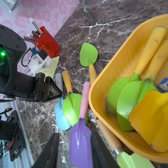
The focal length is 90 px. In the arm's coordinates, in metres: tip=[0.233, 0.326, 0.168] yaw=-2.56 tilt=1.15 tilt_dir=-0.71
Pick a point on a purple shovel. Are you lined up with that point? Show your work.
Purple shovel: at (80, 145)
Where the gripper would land if lowered vertically: (110, 147)
Error right in the image: about -0.064 m
Error up in the image: about 0.003 m
Image right, in the arm's axes = (cos(yaw), sin(yaw)) = (cos(-2.56), sin(-2.56)) = (-0.836, -0.549)
Image up, in the arm's axes = (-sin(yaw), cos(yaw)) = (0.549, -0.836)
Move = error right * image right + error up * image up = -0.064 * (-0.836, -0.549) + 0.003 * (0.549, -0.836) = (0.055, 0.033) m
Goal = tip + move = (0.233, 0.326) + (0.055, 0.033) = (0.288, 0.359) m
Length of the move = sqrt(0.055^2 + 0.033^2) = 0.064 m
Lined up (within 0.02 m)? 0.064 >= 0.02, so no
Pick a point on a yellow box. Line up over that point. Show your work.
Yellow box: at (118, 60)
Where the gripper would land if lowered vertically: (110, 147)
Error right in the image: about 0.067 m
Error up in the image: about 0.158 m
Image right, in the arm's axes = (cos(yaw), sin(yaw)) = (cos(-2.56), sin(-2.56)) = (-0.836, -0.549)
Image up, in the arm's axes = (-sin(yaw), cos(yaw)) = (0.549, -0.836)
Move = error right * image right + error up * image up = 0.067 * (-0.836, -0.549) + 0.158 * (0.549, -0.836) = (0.031, -0.169) m
Goal = tip + move = (0.233, 0.326) + (0.031, -0.169) = (0.264, 0.157) m
Length of the move = sqrt(0.031^2 + (-0.169)^2) = 0.172 m
Already lined up (within 0.02 m)? 0.172 >= 0.02, so no
